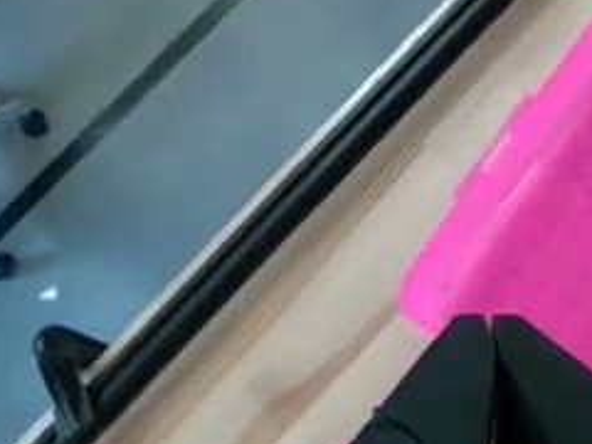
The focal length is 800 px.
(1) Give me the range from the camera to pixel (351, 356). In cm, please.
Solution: 46.4cm.
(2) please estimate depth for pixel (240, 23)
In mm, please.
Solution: 1968mm.
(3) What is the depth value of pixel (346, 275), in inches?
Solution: 19.3in.
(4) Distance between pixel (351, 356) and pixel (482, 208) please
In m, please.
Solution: 0.114m.
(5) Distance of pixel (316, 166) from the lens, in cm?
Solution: 52.1cm.
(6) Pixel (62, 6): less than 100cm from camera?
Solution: No.
